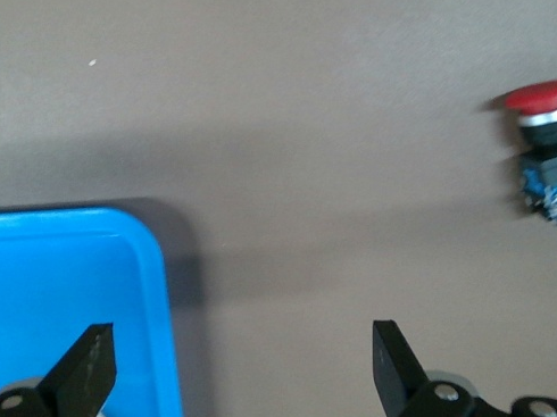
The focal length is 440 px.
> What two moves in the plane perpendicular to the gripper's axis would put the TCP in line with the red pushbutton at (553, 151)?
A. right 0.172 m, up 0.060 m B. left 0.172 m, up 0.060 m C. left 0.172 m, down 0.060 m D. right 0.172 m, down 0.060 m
A
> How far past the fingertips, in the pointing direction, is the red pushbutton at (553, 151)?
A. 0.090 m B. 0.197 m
A
